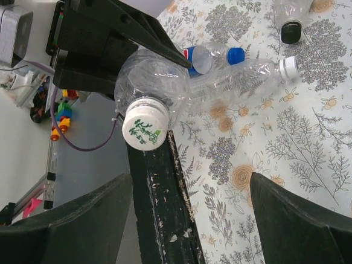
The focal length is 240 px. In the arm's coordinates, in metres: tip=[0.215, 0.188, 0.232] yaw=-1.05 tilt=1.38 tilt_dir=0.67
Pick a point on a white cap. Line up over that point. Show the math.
White cap: pixel (290, 68)
Where the gripper would land: (293, 221)
Gap right in the picture ≈ 0.044 m
Gap up in the picture ≈ 0.199 m
Picture right, in the arm's axes = (cos(yaw), sin(yaw)) = (cos(-1.05), sin(-1.05)) = (0.498, -0.867)
Picture up, in the arm's axes = (-sin(yaw), cos(yaw)) = (0.867, 0.498)
Move = gap right * picture right + gap up * picture up = 0.044 * (0.498, -0.867) + 0.199 * (0.867, 0.498) = (0.194, 0.061) m
Target = tip + move = (0.215, 0.188) + (0.194, 0.061) = (0.409, 0.249) m
Distance to move = sqrt(0.194^2 + 0.061^2) = 0.203 m
Already lined up (within 0.02 m)? 0.203 >= 0.02, so no
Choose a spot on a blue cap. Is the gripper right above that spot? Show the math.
Blue cap: pixel (236, 55)
Where the gripper would land: (293, 221)
Gap right in the picture ≈ -0.034 m
Gap up in the picture ≈ 0.276 m
Picture right, in the arm's axes = (cos(yaw), sin(yaw)) = (cos(-1.05), sin(-1.05)) = (0.498, -0.867)
Picture up, in the arm's axes = (-sin(yaw), cos(yaw)) = (0.867, 0.498)
Move = gap right * picture right + gap up * picture up = -0.034 * (0.498, -0.867) + 0.276 * (0.867, 0.498) = (0.222, 0.167) m
Target = tip + move = (0.215, 0.188) + (0.222, 0.167) = (0.437, 0.355) m
Distance to move = sqrt(0.222^2 + 0.167^2) = 0.278 m
Lined up (within 0.02 m)? 0.278 >= 0.02, so no
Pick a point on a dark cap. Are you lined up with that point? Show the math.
Dark cap: pixel (292, 32)
Where the gripper would land: (293, 221)
Gap right in the picture ≈ 0.059 m
Gap up in the picture ≈ 0.272 m
Picture right, in the arm's axes = (cos(yaw), sin(yaw)) = (cos(-1.05), sin(-1.05)) = (0.498, -0.867)
Picture up, in the arm's axes = (-sin(yaw), cos(yaw)) = (0.867, 0.498)
Move = gap right * picture right + gap up * picture up = 0.059 * (0.498, -0.867) + 0.272 * (0.867, 0.498) = (0.265, 0.084) m
Target = tip + move = (0.215, 0.188) + (0.265, 0.084) = (0.480, 0.272) m
Distance to move = sqrt(0.265^2 + 0.084^2) = 0.278 m
Lined up (within 0.02 m)? 0.278 >= 0.02, so no
